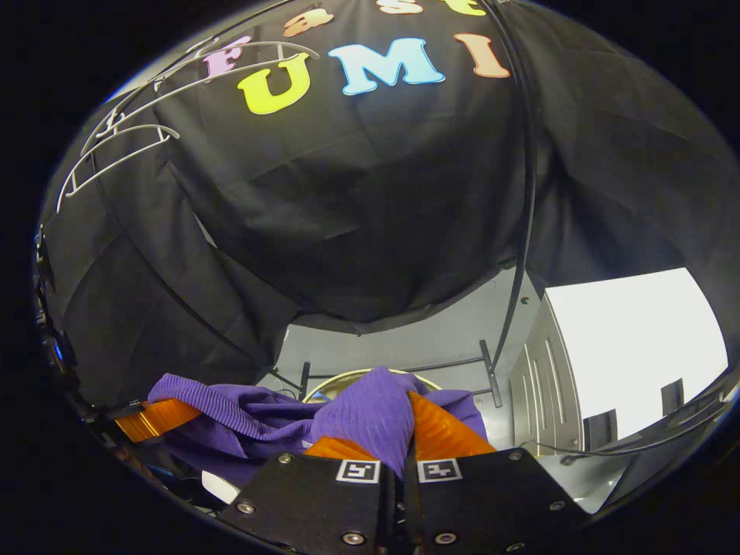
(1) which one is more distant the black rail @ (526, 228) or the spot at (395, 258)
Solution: It would be the spot at (395, 258).
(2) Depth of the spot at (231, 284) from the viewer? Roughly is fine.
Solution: Its depth is about 1133 mm.
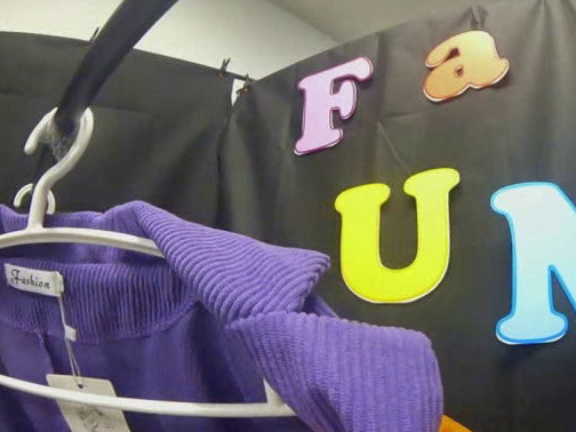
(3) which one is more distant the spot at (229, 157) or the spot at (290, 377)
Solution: It would be the spot at (229, 157).
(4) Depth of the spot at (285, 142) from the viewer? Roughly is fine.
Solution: Its depth is about 1190 mm.
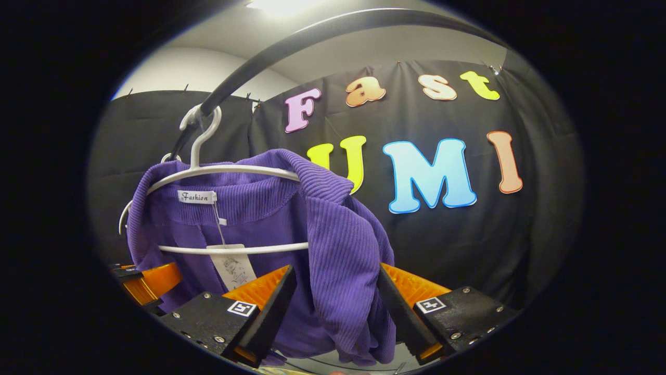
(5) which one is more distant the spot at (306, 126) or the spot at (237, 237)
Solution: It would be the spot at (306, 126).
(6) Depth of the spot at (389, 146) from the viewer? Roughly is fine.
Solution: Its depth is about 688 mm.
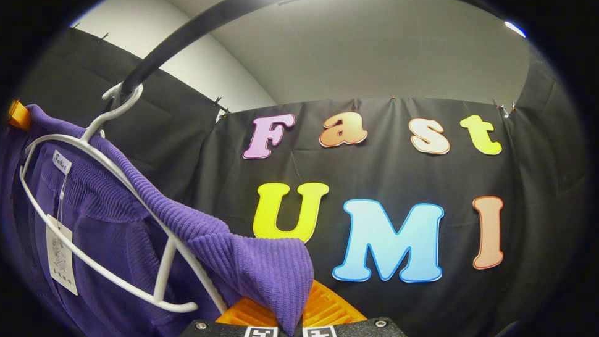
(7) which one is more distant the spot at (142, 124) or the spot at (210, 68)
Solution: It would be the spot at (210, 68).
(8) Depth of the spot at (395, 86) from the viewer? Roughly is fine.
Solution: Its depth is about 2292 mm.
